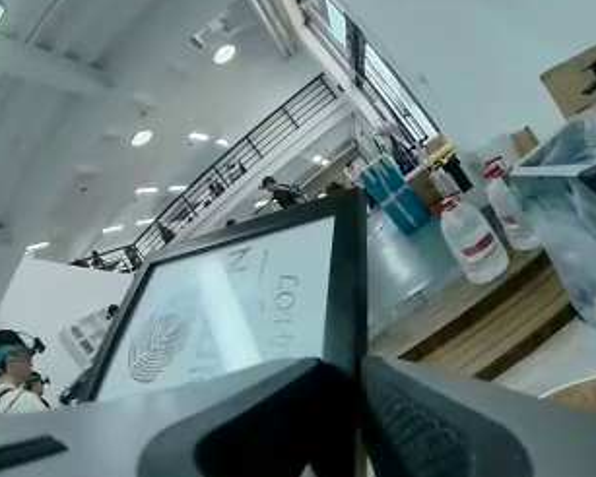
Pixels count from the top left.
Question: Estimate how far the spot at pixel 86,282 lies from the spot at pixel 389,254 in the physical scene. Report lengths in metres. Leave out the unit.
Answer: 5.48

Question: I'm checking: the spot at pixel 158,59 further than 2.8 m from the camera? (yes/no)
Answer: No.

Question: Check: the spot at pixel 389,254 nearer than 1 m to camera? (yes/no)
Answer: No.

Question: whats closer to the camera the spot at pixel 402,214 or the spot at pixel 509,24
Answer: spot at pixel 509,24

